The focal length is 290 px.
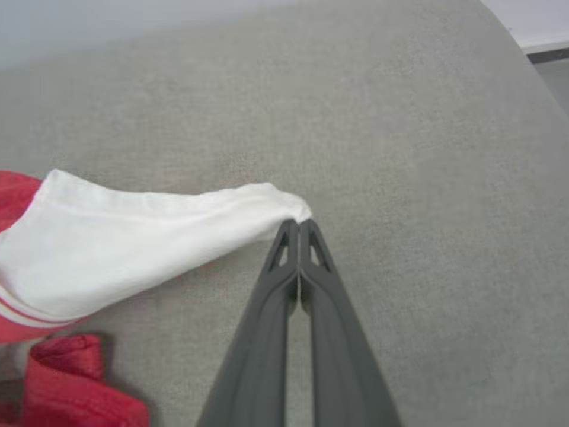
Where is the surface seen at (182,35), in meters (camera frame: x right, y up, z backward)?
(-0.109, 0.191, -0.308)

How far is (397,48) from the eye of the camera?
26.9 cm

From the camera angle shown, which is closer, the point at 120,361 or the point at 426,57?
the point at 120,361

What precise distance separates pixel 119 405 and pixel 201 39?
32.5 centimetres

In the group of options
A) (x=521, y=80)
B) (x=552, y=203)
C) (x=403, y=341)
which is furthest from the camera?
(x=521, y=80)

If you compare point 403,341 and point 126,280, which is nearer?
point 126,280

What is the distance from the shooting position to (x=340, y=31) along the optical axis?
0.932 feet

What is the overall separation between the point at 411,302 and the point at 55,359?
234 mm

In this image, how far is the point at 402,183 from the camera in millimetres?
216

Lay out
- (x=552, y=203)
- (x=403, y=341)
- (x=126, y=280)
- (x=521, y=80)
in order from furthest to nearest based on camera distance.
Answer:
1. (x=521, y=80)
2. (x=552, y=203)
3. (x=403, y=341)
4. (x=126, y=280)

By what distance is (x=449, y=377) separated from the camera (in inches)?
6.77

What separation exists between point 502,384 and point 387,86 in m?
0.237

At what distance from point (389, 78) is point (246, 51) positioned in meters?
0.140

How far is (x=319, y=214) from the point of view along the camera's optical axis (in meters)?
0.213

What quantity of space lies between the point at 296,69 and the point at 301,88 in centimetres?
2.5

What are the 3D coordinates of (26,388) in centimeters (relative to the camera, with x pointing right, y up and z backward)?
(-16.4, -11.1, -18.0)

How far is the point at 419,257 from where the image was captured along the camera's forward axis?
19.7 centimetres

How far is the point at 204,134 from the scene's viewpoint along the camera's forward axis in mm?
248

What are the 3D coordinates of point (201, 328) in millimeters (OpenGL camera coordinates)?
(-55, -76, -194)

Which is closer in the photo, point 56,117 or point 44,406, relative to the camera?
point 44,406

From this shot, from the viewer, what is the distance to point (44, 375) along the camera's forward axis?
0.583 feet

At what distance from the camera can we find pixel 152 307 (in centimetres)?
20.1

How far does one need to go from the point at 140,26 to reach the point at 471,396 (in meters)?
0.598
